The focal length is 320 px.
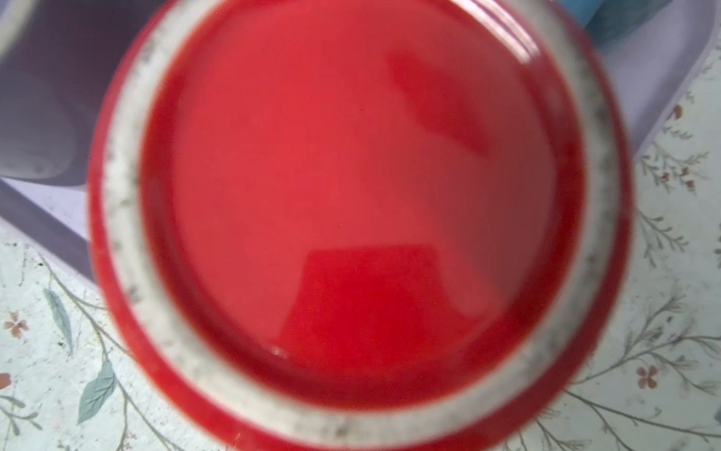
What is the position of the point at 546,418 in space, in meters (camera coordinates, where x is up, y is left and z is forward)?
(-0.091, -0.093, 0.154)

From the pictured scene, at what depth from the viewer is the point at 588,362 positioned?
0.15 meters

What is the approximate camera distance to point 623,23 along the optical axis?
106 mm

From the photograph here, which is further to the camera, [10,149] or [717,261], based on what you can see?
[717,261]

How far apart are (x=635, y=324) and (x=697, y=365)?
1.52 inches

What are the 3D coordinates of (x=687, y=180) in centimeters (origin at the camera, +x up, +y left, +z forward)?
(2.1, -16.3, 15.8)

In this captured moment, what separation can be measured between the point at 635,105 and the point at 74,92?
215 mm

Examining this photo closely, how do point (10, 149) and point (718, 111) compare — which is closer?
point (10, 149)

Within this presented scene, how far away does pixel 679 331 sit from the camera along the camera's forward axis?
0.513 feet

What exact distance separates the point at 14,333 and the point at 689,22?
0.34m

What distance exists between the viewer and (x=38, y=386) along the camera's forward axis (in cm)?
14.9

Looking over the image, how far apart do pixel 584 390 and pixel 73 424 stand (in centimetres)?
24.8

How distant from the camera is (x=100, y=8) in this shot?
76 mm

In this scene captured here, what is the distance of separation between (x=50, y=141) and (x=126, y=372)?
0.11 meters

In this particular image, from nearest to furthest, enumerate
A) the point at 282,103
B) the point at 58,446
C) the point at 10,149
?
the point at 282,103 → the point at 10,149 → the point at 58,446

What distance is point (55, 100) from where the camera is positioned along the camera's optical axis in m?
0.07

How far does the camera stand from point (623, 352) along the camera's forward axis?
0.15 metres

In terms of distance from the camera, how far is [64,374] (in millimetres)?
149

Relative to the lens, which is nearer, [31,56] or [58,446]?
[31,56]

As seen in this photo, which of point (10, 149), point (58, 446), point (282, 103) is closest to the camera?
point (282, 103)

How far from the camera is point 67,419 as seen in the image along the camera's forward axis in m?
0.15

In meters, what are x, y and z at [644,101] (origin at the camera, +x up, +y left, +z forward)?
(0.055, -0.136, 0.153)

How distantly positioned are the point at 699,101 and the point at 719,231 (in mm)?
61
